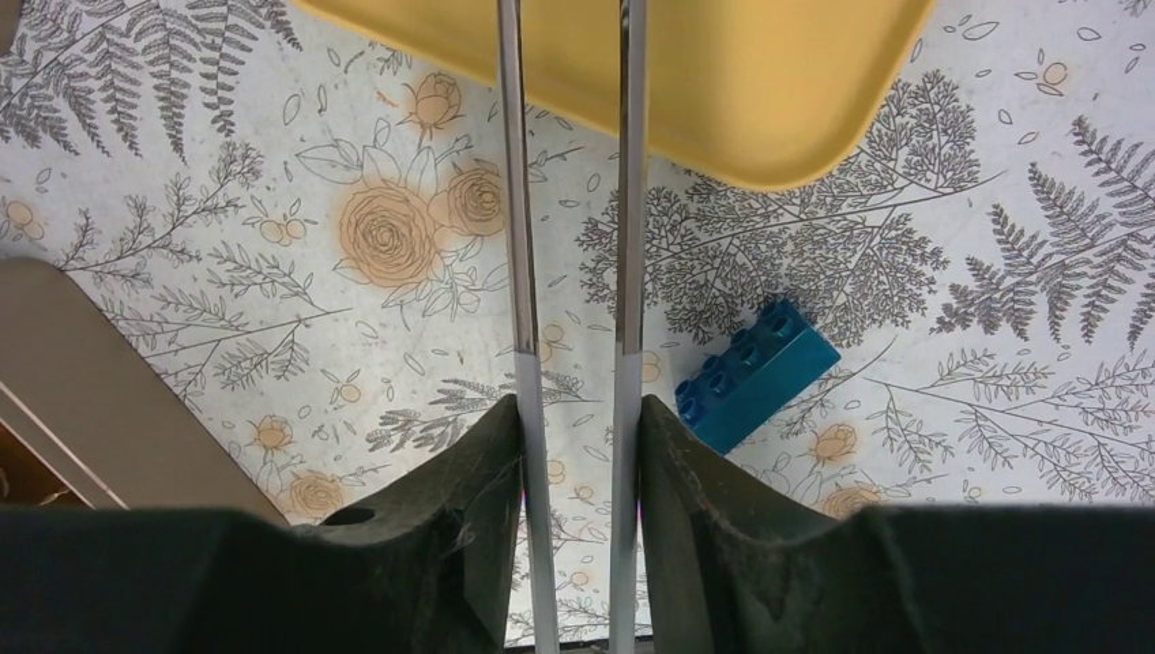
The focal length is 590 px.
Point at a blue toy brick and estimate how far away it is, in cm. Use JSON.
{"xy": [779, 354], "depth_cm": 21.6}
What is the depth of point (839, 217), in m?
0.227
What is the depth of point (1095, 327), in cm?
23.9
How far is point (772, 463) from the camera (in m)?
0.271
